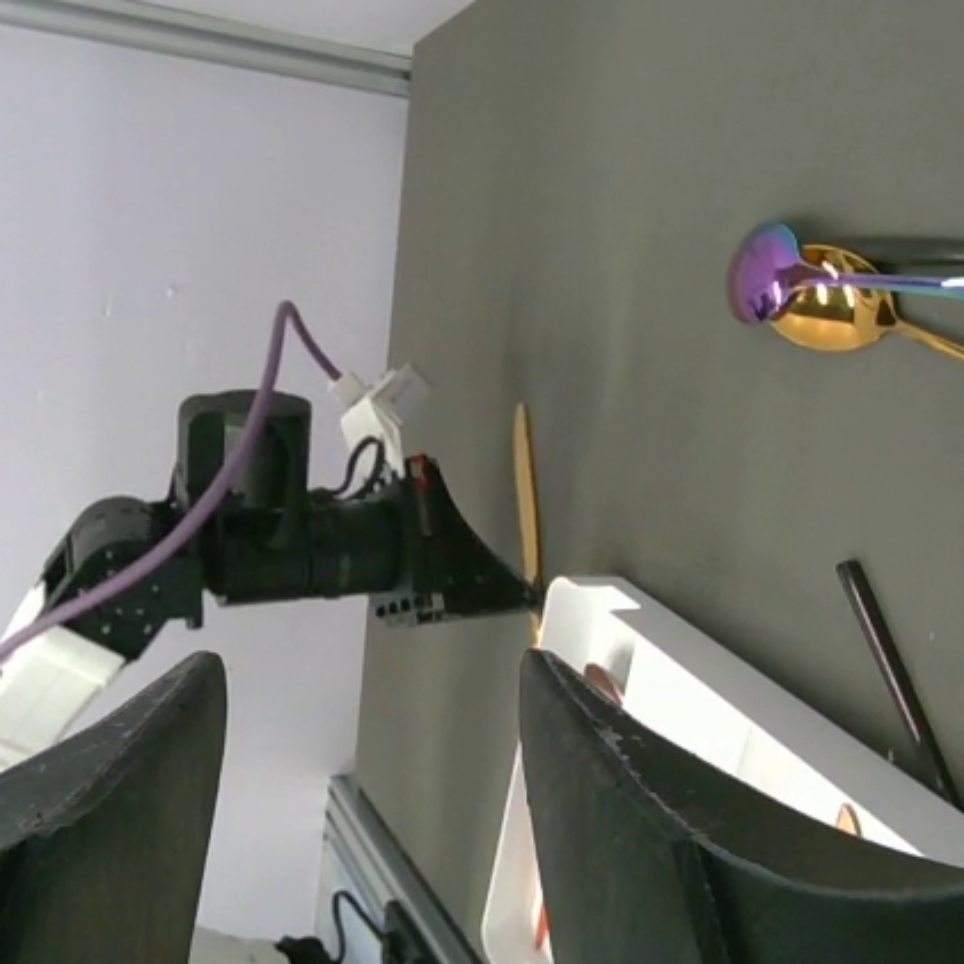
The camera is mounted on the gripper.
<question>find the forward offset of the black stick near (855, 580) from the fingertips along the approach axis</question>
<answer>13.4 cm</answer>
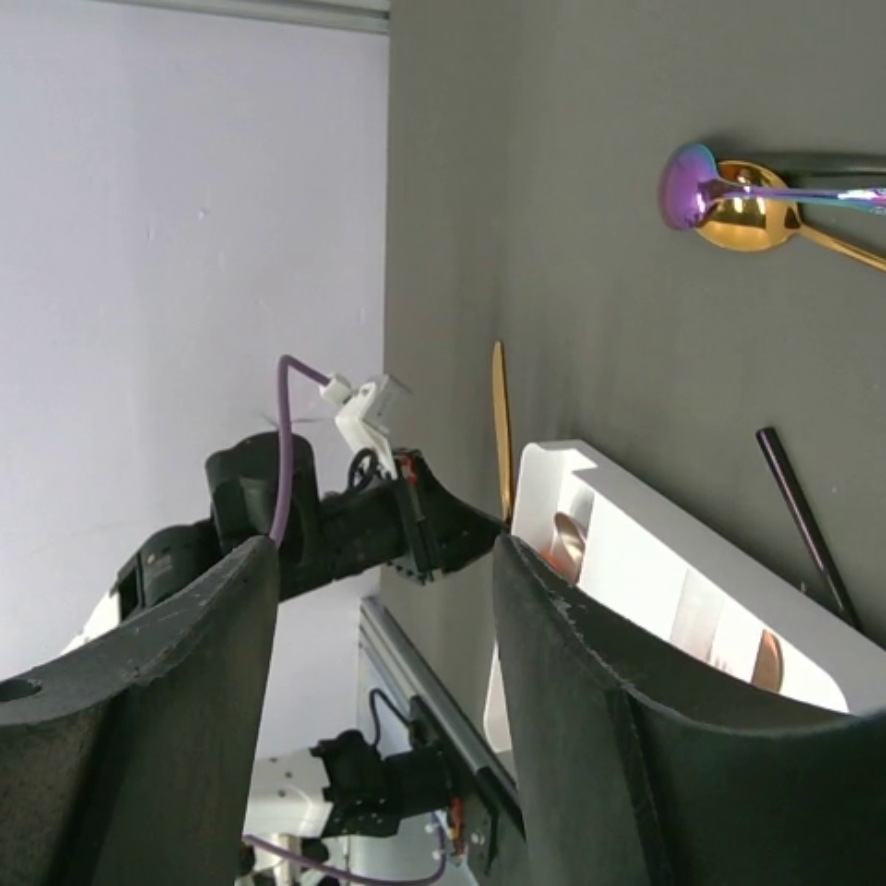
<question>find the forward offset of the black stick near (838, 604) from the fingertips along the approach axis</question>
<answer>7.1 cm</answer>
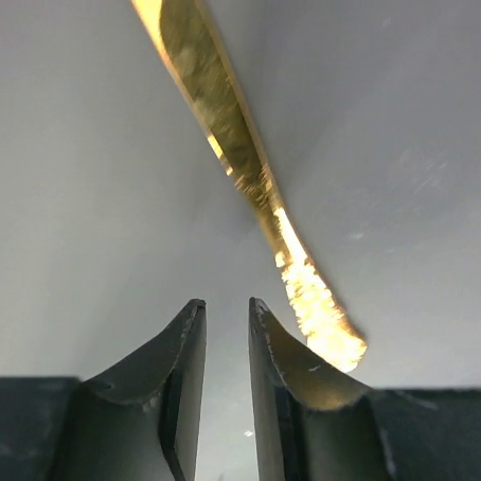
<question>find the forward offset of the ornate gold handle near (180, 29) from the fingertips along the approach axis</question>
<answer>6.1 cm</answer>
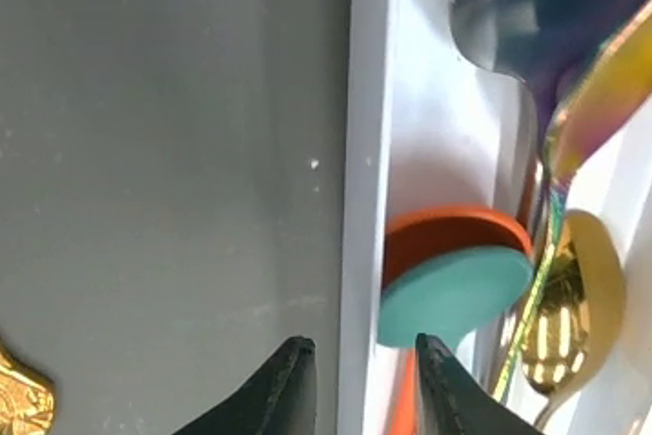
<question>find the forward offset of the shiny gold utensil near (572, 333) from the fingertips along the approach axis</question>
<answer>3.0 cm</answer>
